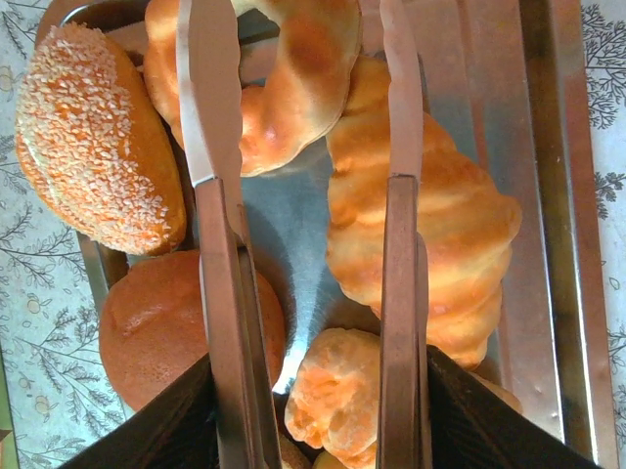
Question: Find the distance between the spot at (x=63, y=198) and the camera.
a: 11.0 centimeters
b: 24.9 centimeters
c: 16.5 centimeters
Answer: c

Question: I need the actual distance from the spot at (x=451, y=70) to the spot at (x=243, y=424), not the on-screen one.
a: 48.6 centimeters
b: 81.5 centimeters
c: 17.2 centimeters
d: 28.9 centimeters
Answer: c

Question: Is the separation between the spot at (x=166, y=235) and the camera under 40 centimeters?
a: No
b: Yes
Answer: b

